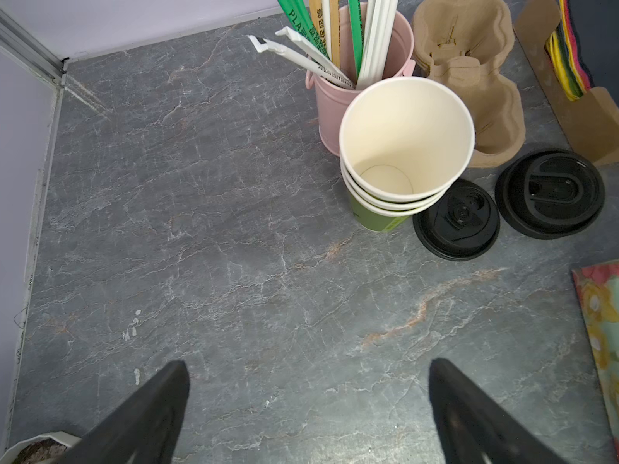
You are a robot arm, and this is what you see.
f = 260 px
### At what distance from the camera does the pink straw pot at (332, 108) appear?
approx. 264 millimetres

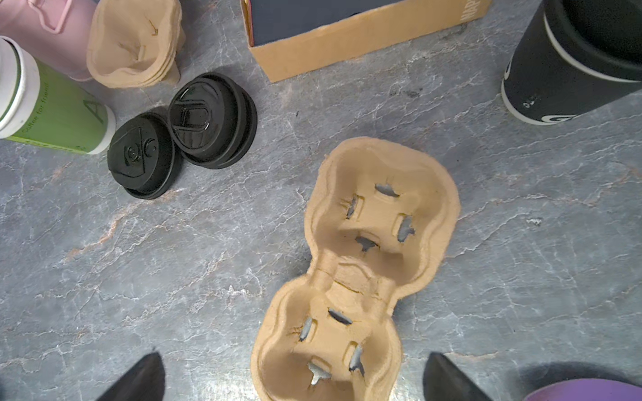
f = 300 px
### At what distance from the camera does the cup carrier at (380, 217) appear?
approx. 279 millimetres

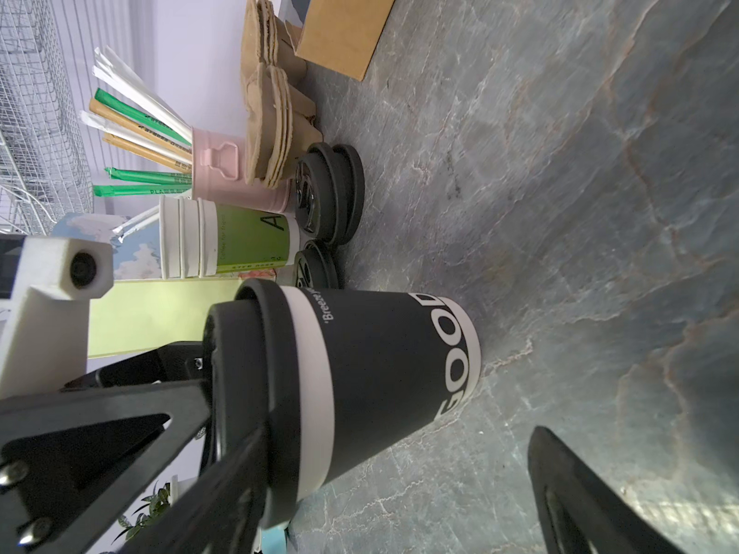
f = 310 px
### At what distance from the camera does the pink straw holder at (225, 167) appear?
approx. 410 millimetres

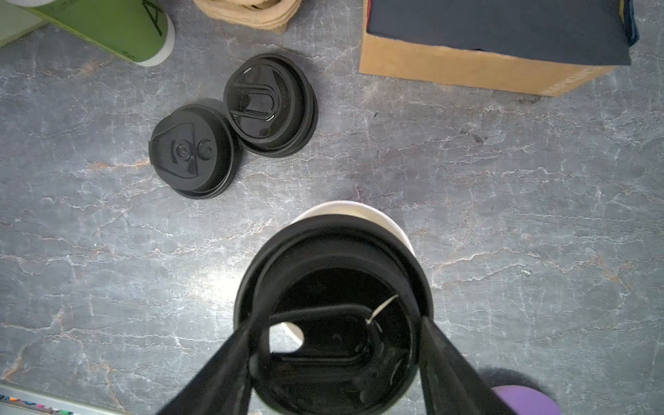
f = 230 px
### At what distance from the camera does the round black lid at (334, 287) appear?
approx. 91 millimetres

